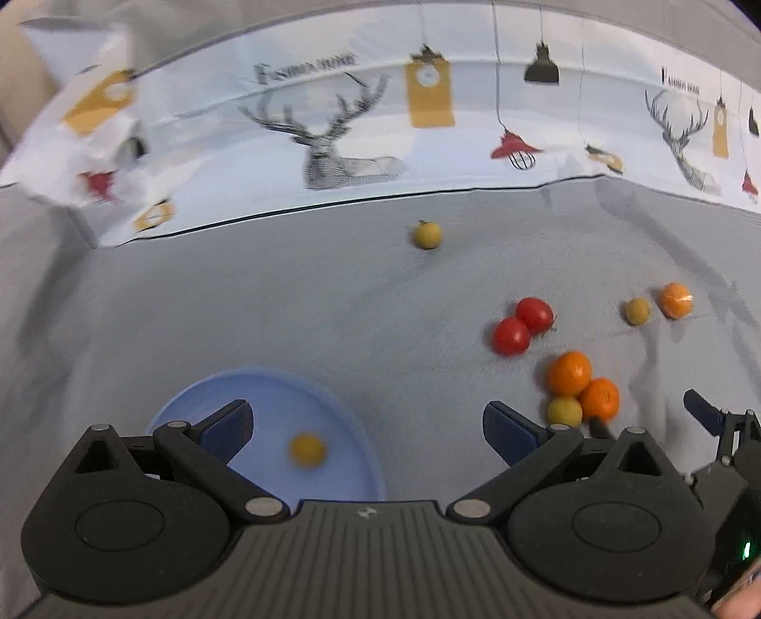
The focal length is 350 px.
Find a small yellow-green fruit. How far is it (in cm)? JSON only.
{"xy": [307, 448], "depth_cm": 23.2}
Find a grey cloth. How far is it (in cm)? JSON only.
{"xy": [328, 295], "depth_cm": 31.5}
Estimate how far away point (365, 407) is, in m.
0.26
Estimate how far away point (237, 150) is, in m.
0.42
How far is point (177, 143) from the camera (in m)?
0.41
